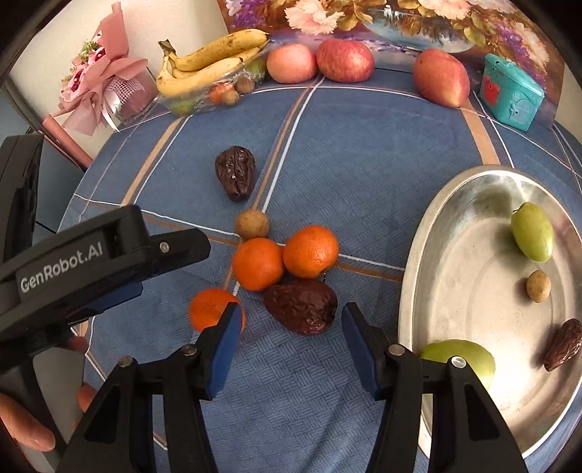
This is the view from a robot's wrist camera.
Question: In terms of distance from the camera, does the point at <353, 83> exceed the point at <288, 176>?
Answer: yes

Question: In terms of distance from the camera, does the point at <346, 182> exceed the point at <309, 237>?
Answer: yes

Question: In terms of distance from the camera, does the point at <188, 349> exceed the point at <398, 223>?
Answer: no

